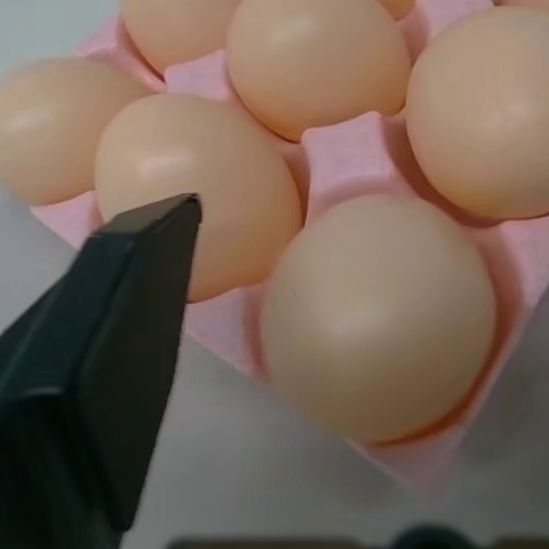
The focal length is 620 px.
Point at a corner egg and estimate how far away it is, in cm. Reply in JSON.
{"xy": [376, 315], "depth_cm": 9.2}
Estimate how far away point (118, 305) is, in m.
0.069
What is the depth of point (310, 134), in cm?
13.3
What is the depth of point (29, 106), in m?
0.138
